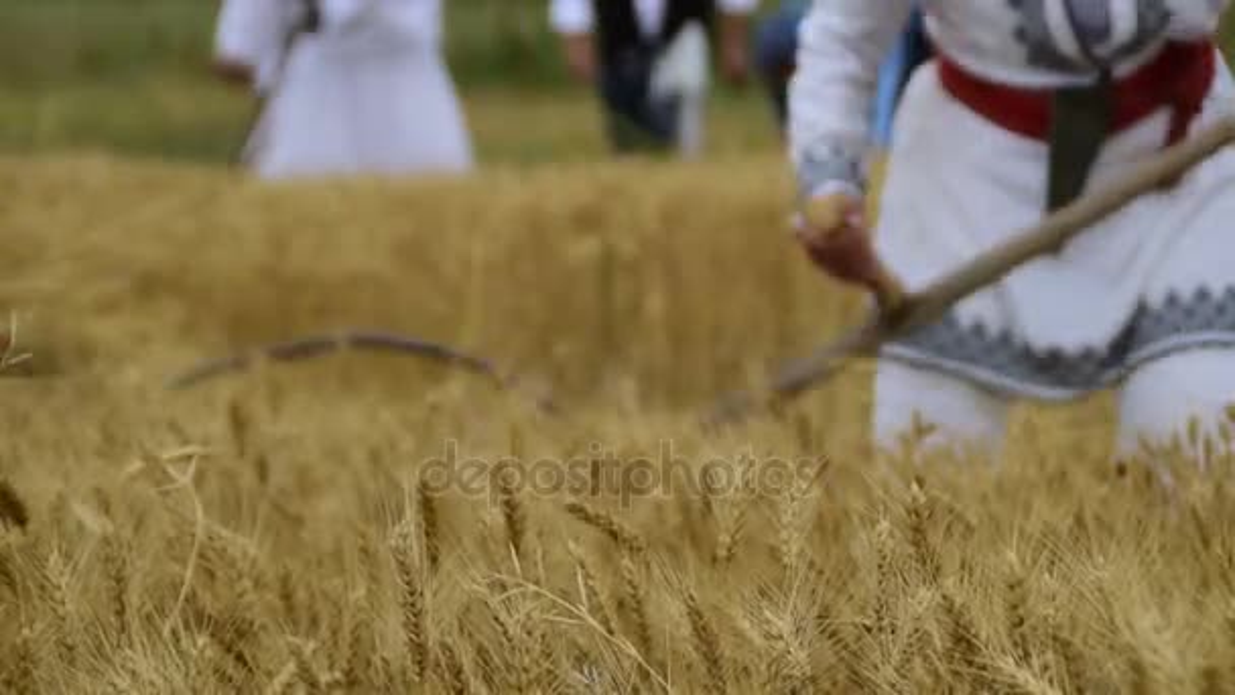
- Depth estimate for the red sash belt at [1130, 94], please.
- 12.1 ft.
